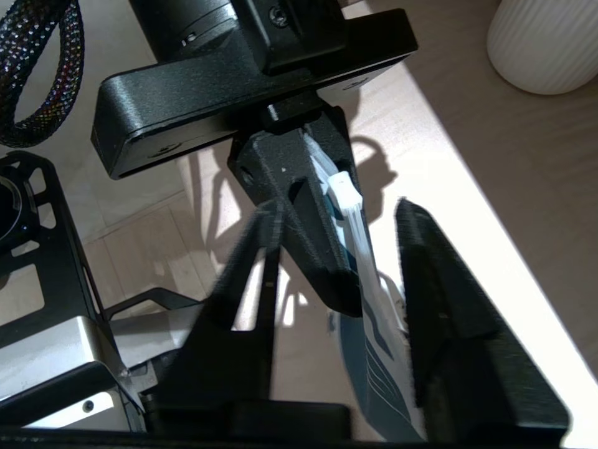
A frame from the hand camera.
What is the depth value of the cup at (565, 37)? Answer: 0.264 m.
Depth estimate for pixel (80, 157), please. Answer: 1.302 m.
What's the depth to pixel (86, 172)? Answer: 1.278 m.
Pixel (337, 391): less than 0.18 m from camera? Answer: No.
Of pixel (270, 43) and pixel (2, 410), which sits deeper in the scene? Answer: Pixel (2, 410).
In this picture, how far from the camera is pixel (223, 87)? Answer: 0.128 m.
